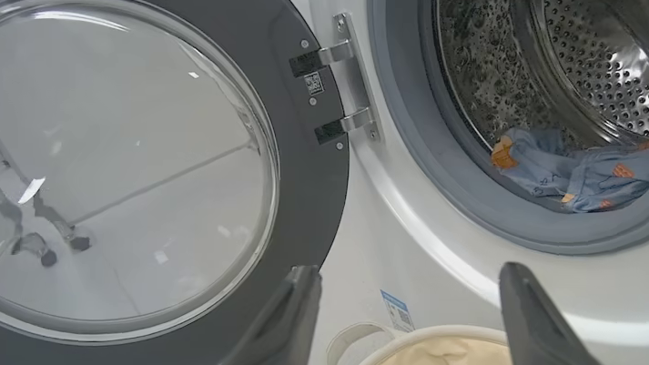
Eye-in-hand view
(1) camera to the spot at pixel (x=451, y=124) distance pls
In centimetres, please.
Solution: 49.6 centimetres.
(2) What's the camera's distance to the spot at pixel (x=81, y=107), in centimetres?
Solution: 40.9 centimetres.
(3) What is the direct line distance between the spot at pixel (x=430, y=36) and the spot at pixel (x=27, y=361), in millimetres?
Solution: 497 millimetres.
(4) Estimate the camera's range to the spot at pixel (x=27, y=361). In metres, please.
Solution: 0.443 metres.
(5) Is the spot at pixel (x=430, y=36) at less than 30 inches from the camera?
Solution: Yes.
